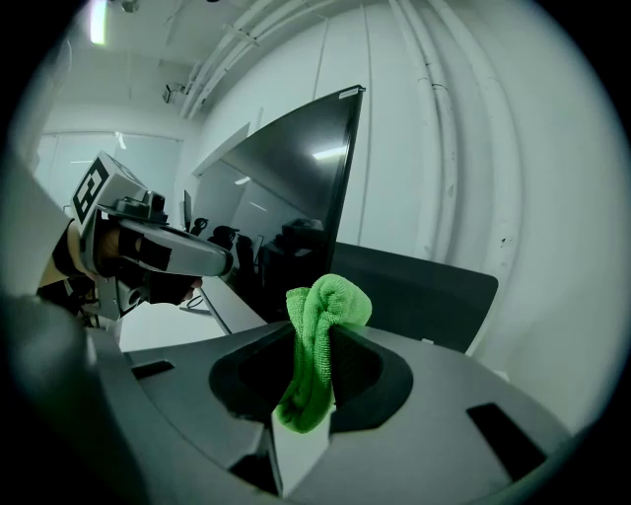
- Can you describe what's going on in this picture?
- A fisheye view shows a green cloth held up in front of the camera by a grey and black gripper. Behind it are a large black screen and a dark panel against a white wall with pipes running up it. On the left, another handheld device with a black-and-white marker block is visible in the bright room.
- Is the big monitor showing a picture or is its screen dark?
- Dark, with only reflections
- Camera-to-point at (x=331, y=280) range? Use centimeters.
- 9.6 cm
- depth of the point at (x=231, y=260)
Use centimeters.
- 12.2 cm
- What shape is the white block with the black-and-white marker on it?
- It is shaped like a cube.
